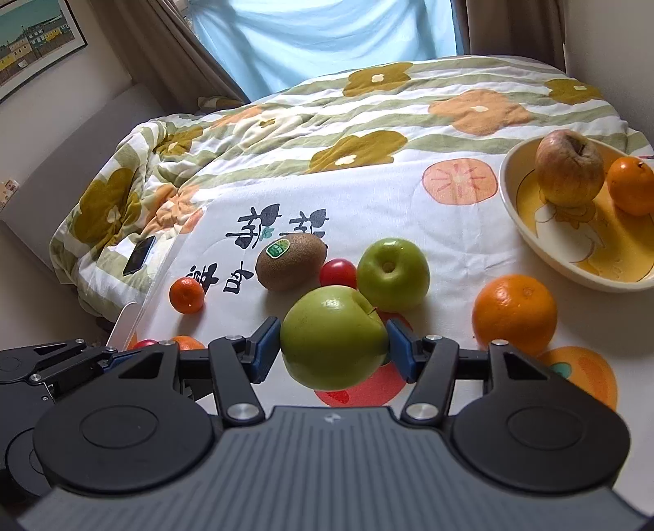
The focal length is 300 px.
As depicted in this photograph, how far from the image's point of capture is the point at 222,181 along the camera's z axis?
0.873 meters

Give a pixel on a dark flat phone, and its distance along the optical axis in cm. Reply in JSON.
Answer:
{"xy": [139, 255], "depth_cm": 74.6}

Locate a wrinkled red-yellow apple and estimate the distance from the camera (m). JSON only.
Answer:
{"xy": [569, 171], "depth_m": 0.181}

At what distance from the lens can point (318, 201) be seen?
339 millimetres

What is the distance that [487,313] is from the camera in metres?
0.162

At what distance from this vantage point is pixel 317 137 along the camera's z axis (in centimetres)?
86.3

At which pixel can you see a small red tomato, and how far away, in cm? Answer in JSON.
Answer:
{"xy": [337, 273], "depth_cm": 23.5}

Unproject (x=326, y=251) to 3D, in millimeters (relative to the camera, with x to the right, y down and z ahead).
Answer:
(-4, 1, 285)

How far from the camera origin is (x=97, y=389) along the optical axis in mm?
52

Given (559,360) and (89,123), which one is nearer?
(559,360)

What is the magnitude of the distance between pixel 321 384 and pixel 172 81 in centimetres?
182.3

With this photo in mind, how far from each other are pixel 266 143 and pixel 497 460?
3.226ft

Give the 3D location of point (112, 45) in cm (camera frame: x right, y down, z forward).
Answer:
(-120.7, -114.2, 105.5)

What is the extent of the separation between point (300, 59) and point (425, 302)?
60.42 inches

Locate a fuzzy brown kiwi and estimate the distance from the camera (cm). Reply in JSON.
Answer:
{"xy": [291, 261], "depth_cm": 24.6}

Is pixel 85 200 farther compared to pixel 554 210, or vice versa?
pixel 85 200

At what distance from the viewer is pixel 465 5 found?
35.68 inches

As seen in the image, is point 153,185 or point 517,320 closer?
point 517,320

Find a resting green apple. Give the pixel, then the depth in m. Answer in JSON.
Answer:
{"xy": [393, 275], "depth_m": 0.194}

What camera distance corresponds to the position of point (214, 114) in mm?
1225

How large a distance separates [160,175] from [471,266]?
1.054 metres

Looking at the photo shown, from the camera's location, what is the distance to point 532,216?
0.744ft

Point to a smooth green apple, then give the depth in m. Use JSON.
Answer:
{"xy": [333, 337], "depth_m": 0.113}
